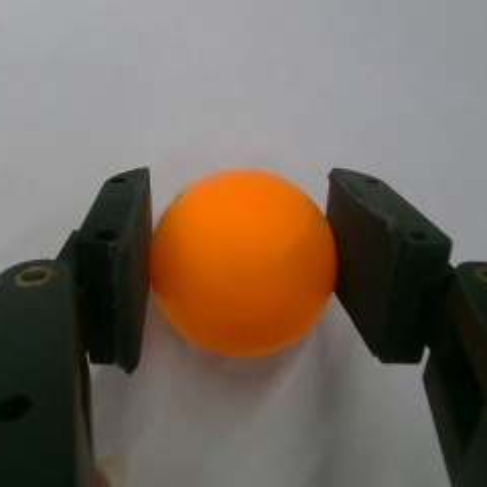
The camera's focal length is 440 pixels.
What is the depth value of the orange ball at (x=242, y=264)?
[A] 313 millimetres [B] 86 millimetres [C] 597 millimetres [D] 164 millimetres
[B]
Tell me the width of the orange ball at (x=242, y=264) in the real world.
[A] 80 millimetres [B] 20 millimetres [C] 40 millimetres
[C]
